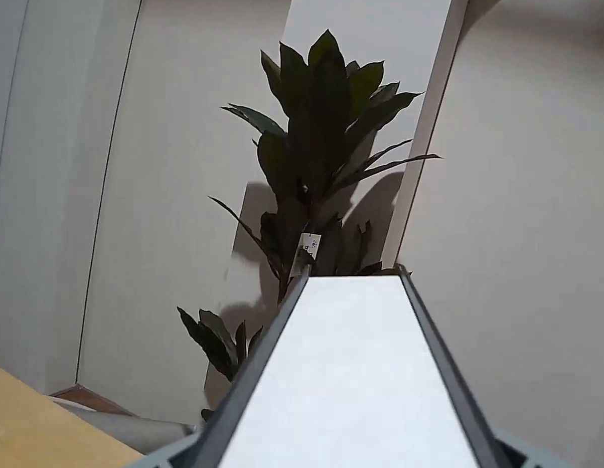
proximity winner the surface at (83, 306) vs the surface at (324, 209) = surface at (324, 209)
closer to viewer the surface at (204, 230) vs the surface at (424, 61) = surface at (424, 61)
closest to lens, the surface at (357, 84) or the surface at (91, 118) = surface at (357, 84)
